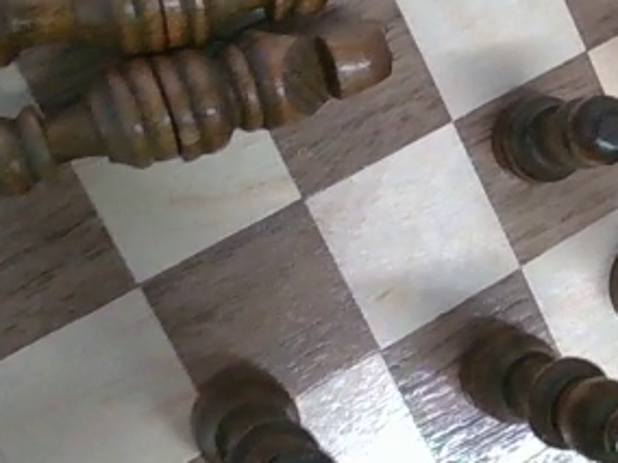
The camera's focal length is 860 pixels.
Where along the depth axis is the point at (327,192), counting from the camera (mm)? Use a full sentence.
=> From where the picture was taken, the point at (327,192) is about 146 millimetres away.
How big is the depth gap between the point at (418,307) and the point at (606,407) (mm)? Use a full sentence.
=> Subtracting the depth of the point at (606,407) from that of the point at (418,307) gives 34 millimetres.
What distance separates the point at (292,307) from the camera (mm)? Use a full sentence.
=> Relative to the camera, the point at (292,307) sits at a depth of 145 millimetres.
Depth of the point at (564,444) from the viewer (mm)? Use a full sentence.
=> The point at (564,444) is at a depth of 127 millimetres.
How much distance separates the camera from the point at (342,427) (mm)? Use a full sentence.
=> In camera coordinates, the point at (342,427) has a depth of 148 millimetres.
Tell me how far into the scene the point at (109,457) sits, measured from the camera. (Unit: mm) Use a full sentence.
=> The point at (109,457) sits 139 millimetres from the camera.
How far apart are the point at (606,407) and the point at (109,457) in real space, point to point (mm)? Use a full sentence.
=> The 3D distance between the point at (606,407) and the point at (109,457) comes to 77 millimetres.
